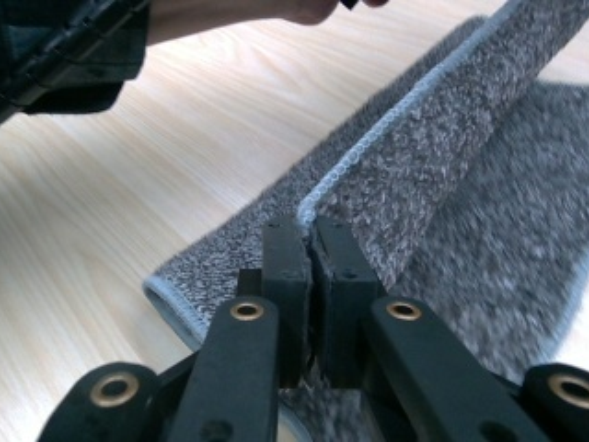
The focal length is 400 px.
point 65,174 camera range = 22 cm
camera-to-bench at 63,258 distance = 18 cm
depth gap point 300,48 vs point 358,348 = 23 cm
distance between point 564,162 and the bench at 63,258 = 27 cm
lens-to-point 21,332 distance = 16 cm
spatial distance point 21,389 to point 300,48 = 28 cm
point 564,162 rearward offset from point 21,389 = 9 cm
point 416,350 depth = 6 cm
